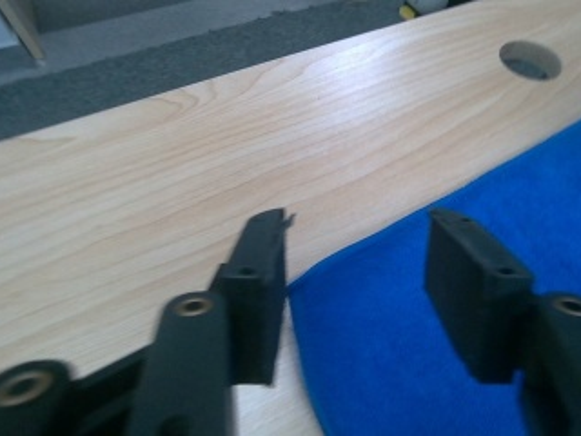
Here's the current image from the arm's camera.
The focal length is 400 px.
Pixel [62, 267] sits 21.2 centimetres from the camera.
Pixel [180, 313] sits 7.1 centimetres from the camera.
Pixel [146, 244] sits 21.9 centimetres from the camera.
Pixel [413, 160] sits 24.6 centimetres from the camera.
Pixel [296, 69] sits 29.3 centimetres from the camera.
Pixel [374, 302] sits 19.7 centimetres from the camera.
